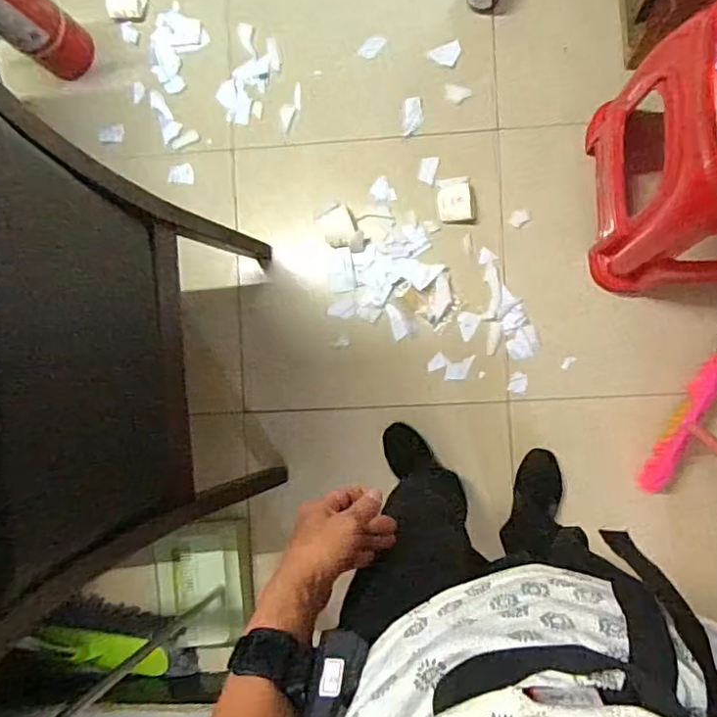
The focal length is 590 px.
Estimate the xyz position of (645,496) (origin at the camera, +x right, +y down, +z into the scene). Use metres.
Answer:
(0.615, 0.294, 1.185)

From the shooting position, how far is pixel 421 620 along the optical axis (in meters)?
0.420

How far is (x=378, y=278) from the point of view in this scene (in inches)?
50.16

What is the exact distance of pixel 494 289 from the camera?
1239 millimetres

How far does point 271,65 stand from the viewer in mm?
1339

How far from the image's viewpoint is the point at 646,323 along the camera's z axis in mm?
1203

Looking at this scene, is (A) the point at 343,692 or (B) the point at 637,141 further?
(B) the point at 637,141

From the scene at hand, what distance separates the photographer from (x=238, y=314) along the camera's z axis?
1324 millimetres

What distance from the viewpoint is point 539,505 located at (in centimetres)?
117.0

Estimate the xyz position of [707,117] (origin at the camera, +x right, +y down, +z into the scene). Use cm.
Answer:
(46.1, -31.8, 73.4)

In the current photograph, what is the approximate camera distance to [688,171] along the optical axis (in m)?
0.795

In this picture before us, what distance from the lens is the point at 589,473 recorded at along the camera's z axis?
1.208 m

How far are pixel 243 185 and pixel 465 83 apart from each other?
1.730 ft

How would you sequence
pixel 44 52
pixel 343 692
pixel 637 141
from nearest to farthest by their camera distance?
pixel 343 692 → pixel 637 141 → pixel 44 52

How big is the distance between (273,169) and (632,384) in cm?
91.1

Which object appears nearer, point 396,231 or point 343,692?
point 343,692

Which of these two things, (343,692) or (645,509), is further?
(645,509)

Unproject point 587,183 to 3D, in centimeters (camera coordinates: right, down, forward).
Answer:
(49.0, -37.2, 121.3)

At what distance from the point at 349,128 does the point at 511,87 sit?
35.7 cm

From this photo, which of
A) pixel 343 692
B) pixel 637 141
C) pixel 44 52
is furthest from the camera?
pixel 44 52

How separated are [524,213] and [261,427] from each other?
28.71 inches

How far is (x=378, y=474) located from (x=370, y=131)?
29.39 inches

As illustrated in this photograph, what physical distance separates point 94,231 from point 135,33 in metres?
0.800
